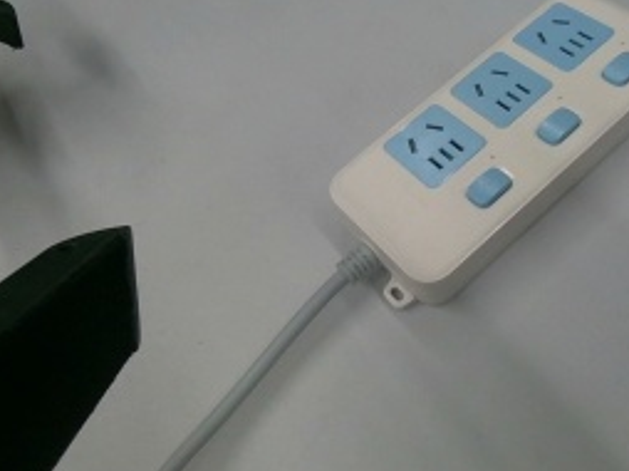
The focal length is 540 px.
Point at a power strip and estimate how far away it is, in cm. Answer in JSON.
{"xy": [511, 140], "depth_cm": 23.3}
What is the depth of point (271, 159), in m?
0.295
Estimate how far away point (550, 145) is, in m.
0.227
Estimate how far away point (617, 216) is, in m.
0.235
